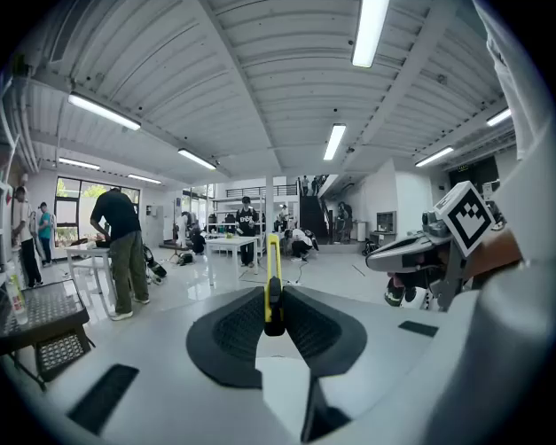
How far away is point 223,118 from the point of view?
1905 millimetres

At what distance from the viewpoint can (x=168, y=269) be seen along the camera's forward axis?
2.386 metres

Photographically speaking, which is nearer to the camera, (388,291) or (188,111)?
(388,291)

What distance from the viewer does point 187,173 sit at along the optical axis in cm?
388.1

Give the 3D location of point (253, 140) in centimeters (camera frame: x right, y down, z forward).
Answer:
(-54.0, -183.4, 267.2)

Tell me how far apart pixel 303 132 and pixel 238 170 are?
2679mm

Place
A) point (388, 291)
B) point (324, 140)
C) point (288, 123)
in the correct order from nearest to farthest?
point (388, 291)
point (288, 123)
point (324, 140)

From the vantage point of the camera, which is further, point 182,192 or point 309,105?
point 182,192

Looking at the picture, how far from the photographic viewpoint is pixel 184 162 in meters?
3.166

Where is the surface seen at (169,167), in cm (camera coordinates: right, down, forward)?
(-331.7, -173.4, 323.9)

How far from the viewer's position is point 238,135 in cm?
244.4

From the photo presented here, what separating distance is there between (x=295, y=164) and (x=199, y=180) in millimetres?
3561

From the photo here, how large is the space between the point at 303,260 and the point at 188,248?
396.7 centimetres

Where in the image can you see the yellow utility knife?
[272, 282]

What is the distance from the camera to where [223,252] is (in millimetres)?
4319

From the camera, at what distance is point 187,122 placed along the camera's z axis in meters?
1.810

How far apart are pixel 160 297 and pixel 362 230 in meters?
5.851

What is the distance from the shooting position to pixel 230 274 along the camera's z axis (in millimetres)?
2523
